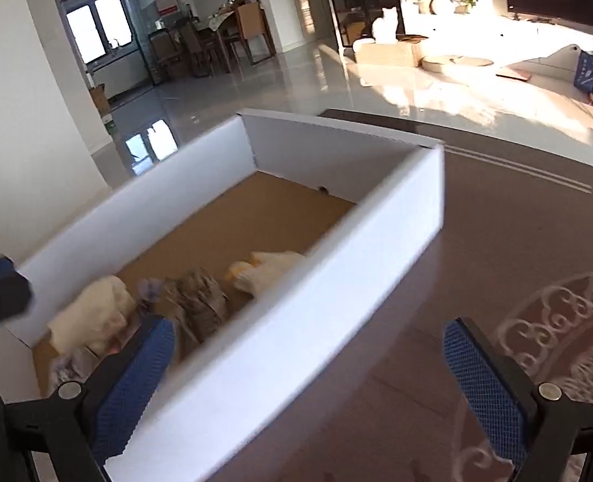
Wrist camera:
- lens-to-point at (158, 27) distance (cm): 435.5
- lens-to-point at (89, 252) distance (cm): 38.5
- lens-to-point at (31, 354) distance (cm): 33.5
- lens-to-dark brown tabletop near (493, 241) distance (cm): 31.2
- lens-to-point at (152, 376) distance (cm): 9.4
